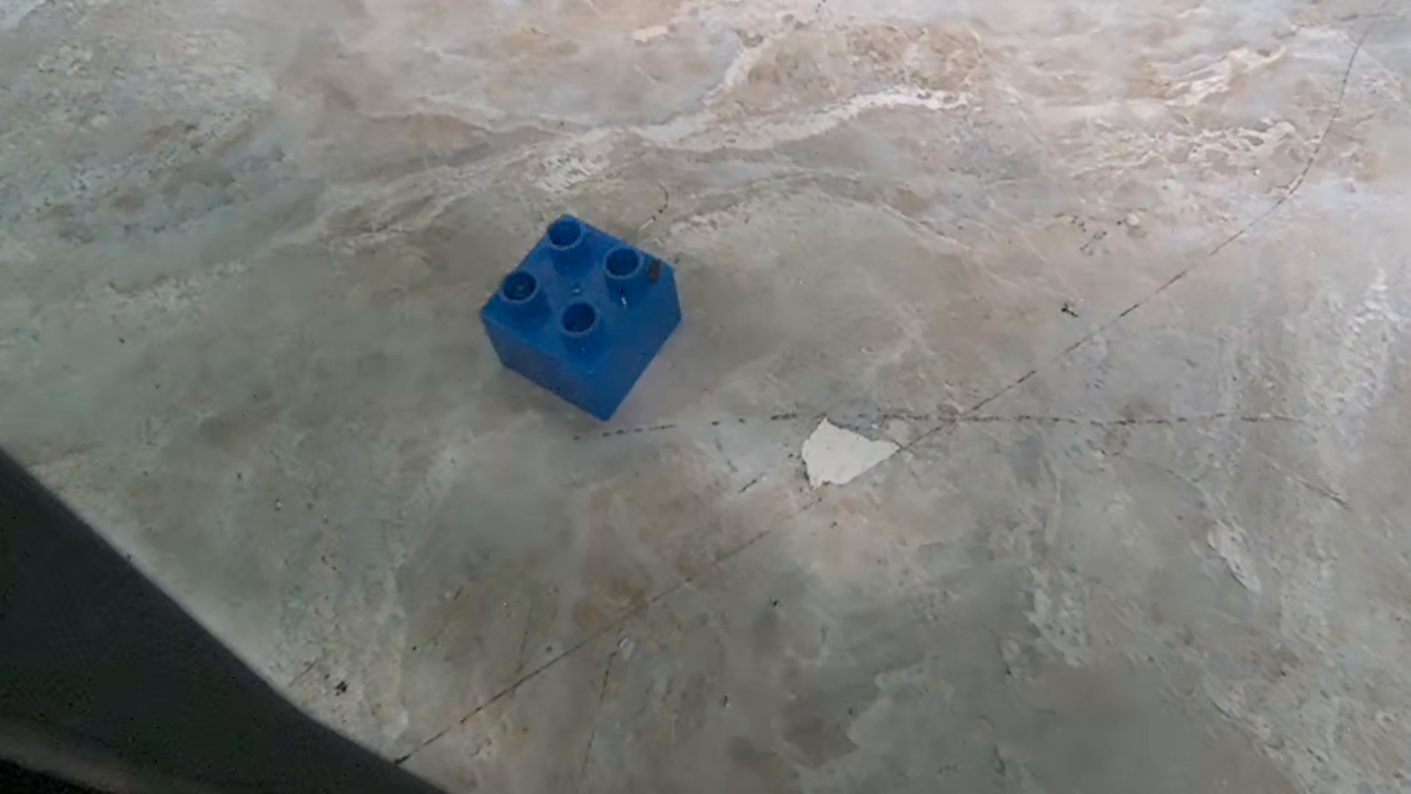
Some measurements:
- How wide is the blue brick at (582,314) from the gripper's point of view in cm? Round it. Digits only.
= 4
